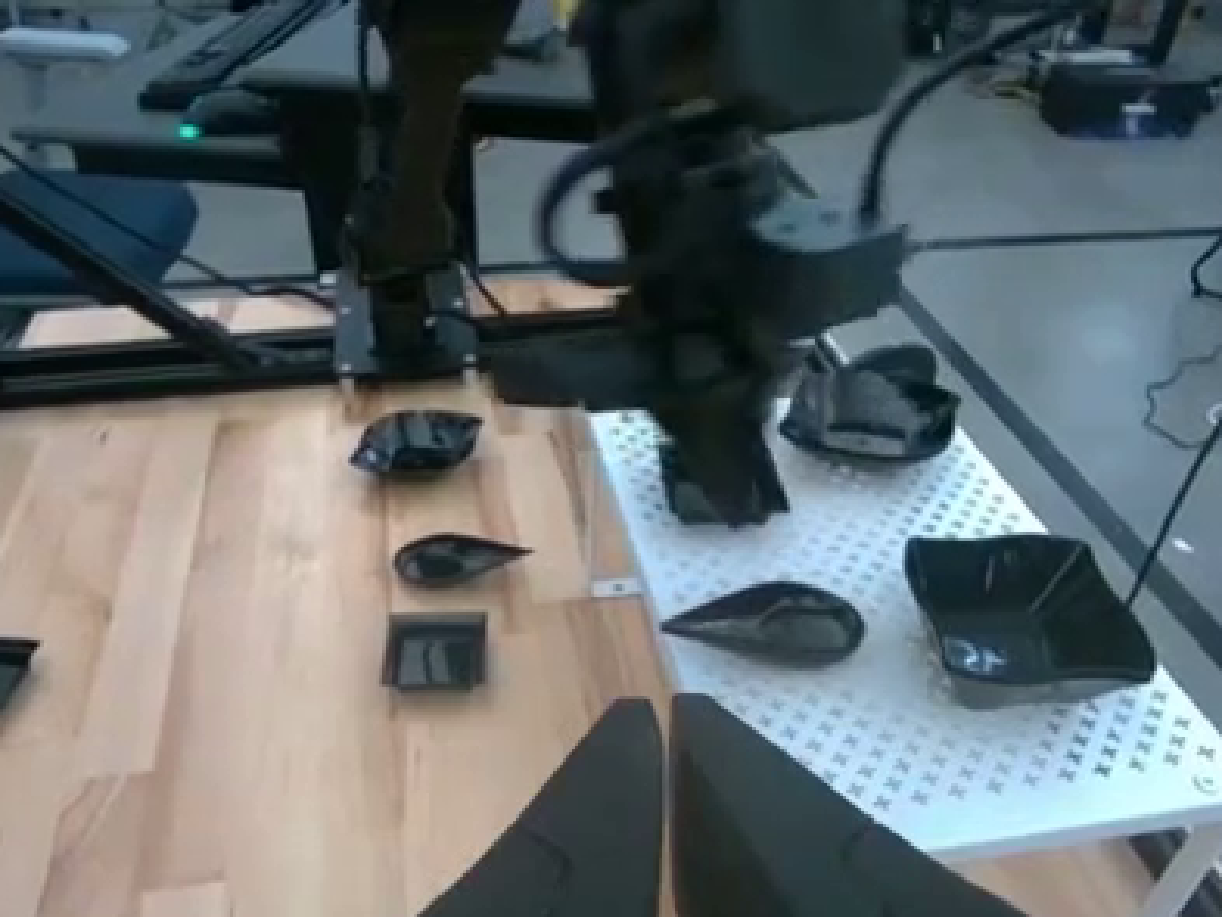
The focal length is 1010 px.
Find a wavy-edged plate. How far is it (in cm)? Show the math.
Location: (1024, 607)
Opposite edges: (925, 618), (1133, 618)
Size in the image = 1133 - 925 = 208 px
Physical size ≈ 8.3 cm
Distance = focal length × physical size / size in the image = 1010 × 8.3 / 208 = 40.3 cm
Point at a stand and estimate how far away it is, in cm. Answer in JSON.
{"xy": [887, 735], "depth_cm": 42.1}
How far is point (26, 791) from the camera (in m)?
0.56
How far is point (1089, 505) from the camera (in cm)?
223.9
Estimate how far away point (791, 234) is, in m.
0.35
